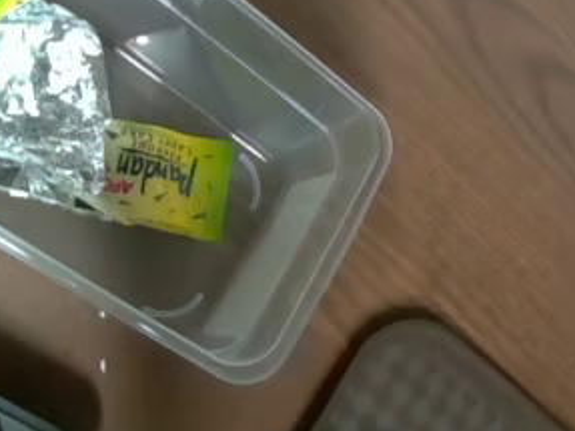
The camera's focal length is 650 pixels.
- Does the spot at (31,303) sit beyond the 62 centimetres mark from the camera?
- No
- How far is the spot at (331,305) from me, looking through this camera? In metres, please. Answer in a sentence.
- The estimated depth of the spot at (331,305) from the camera is 0.373 metres.
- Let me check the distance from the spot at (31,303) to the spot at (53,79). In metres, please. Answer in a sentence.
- The direct distance between the spot at (31,303) and the spot at (53,79) works out to 0.106 metres.
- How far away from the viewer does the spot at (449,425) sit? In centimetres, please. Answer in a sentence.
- Seen from the camera, the spot at (449,425) lies at a depth of 38.8 centimetres.
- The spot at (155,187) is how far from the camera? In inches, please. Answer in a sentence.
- Looking through the camera, the spot at (155,187) is about 12.9 inches away.
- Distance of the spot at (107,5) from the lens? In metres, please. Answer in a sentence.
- From where the picture was taken, the spot at (107,5) is about 0.317 metres away.
